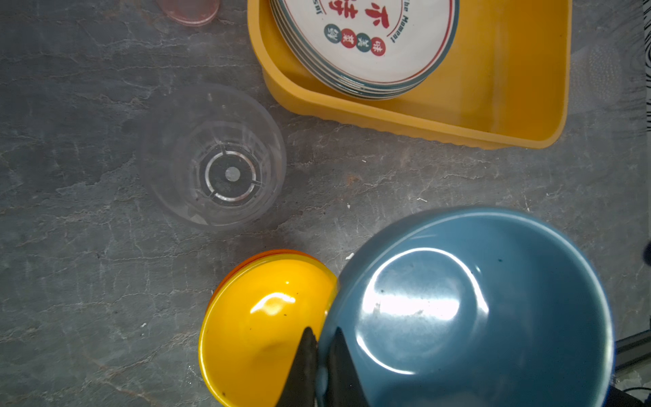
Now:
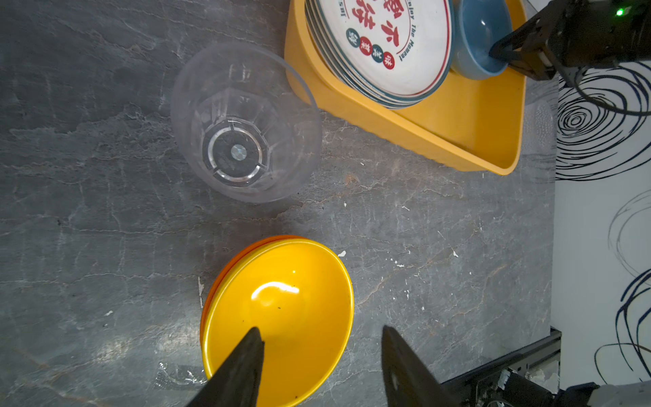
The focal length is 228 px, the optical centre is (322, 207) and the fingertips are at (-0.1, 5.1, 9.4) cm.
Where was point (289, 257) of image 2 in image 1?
[278, 270]
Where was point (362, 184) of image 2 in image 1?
[366, 182]
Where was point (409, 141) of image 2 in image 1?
[409, 131]
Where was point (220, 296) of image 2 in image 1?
[211, 310]
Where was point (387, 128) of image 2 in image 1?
[376, 123]
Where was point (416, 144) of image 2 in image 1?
[418, 132]
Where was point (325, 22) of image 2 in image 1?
[295, 28]
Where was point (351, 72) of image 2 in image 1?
[330, 73]
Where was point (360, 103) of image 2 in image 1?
[333, 107]
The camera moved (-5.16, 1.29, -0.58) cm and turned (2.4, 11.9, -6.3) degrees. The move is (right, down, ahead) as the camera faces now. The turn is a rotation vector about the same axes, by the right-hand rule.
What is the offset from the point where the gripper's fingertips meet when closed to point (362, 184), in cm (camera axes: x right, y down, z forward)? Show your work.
Same point in image 1: (366, 182)
Lens distortion: small
With the camera's turn undone = (366, 182) rotated by (-2.4, -11.9, 6.3) degrees = (320, 194)
Shift in x = 320 - 362 = -42 px
Pixels from centre = 320 - 322 = -2 px
Depth = (focal length * move right - pixels from centre * move ahead) / shift = (228 * (-5.16) - (-2) * (-0.58)) / (-42) = (-1176.48 - 1.16) / (-42) = -1177.64 / (-42) = 28.0 cm
Right of the camera ≈ 4.9 cm
Down from the camera ≈ -2.6 cm
Offset = (right, down, depth) - fingertips = (4.9, -2.6, 28.0) - (-0.1, 5.1, 9.4) = (5.0, -7.7, 18.6) cm
Would the fingertips close on that exact spot? no
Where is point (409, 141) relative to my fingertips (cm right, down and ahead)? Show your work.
Same point in image 1: (409, 131)
Lens distortion: small
With the camera's turn undone = (409, 131) rotated by (-2.4, -11.9, 6.3) degrees = (364, 152)
Shift in x = 364 - 409 = -45 px
Pixels from centre = 364 - 322 = 42 px
Depth = (focal length * move right - pixels from centre * move ahead) / shift = (228 * (-5.16) - 42 * (-0.58)) / (-45) = (-1176.48 - (-24.36)) / (-45) = -1152.12 / (-45) = 25.6 cm
Right of the camera ≈ 9.7 cm
Down from the camera ≈ -6.8 cm
Offset = (right, down, depth) - fingertips = (9.7, -6.8, 25.6) - (-0.1, 5.1, 9.4) = (9.8, -11.9, 16.2) cm
Would the fingertips close on that exact spot? no
